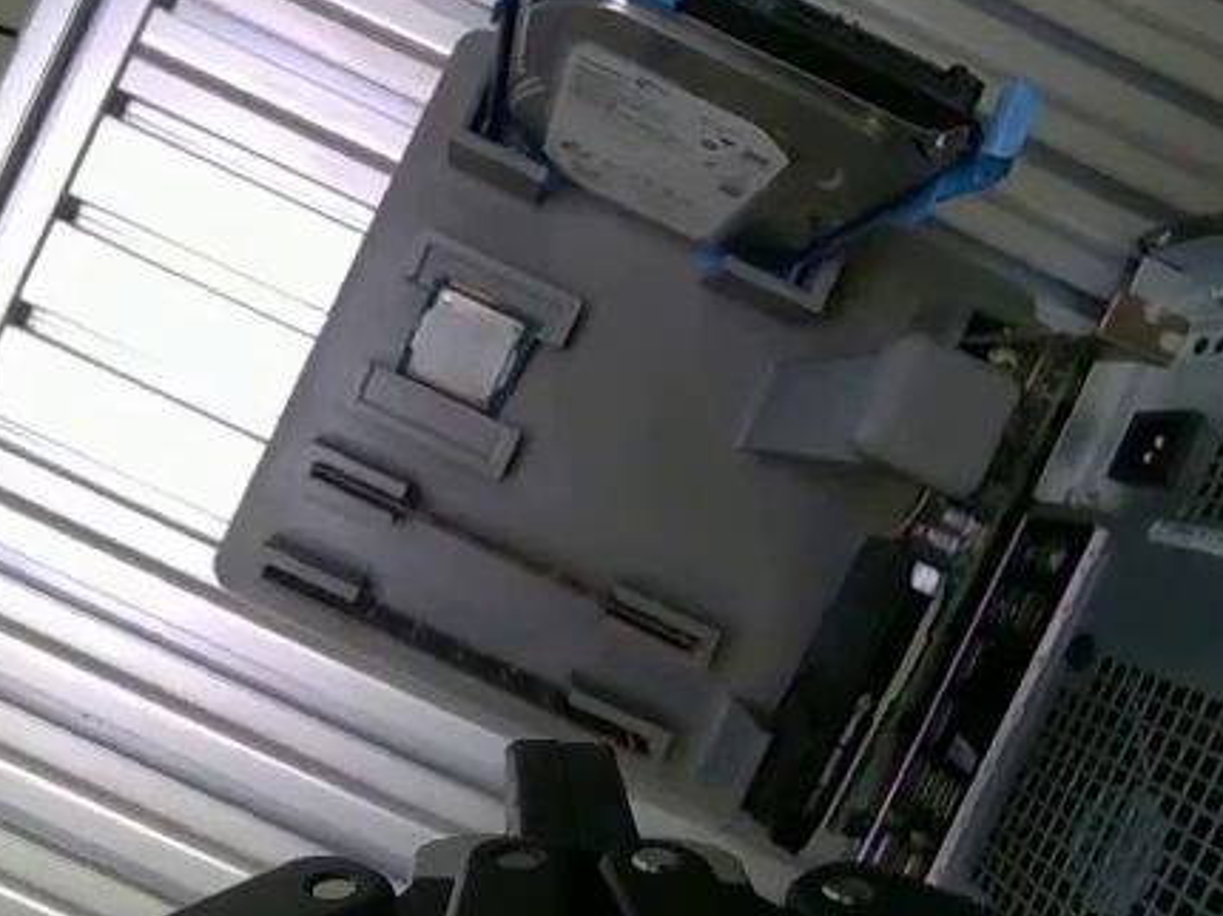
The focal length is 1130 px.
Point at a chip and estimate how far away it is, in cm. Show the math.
Position in the image: (467, 339)
Endpoints: (420, 324), (514, 371)
Size in pixels = sqrt((514 - 420)^2 + (371 - 324)^2) = 105 px
Physical size ≈ 3.4 cm
Distance = focal length * physical size / size in pixels = 1130 * 3.4 / 105 = 36.6 cm
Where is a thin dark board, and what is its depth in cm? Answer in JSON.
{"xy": [866, 689], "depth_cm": 30.5}
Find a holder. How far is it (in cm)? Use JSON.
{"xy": [709, 482], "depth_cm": 37.5}
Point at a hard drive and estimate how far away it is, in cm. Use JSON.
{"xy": [666, 135], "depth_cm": 28.4}
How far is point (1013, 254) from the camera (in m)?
0.384
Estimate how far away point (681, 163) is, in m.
0.300
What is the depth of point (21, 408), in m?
0.380
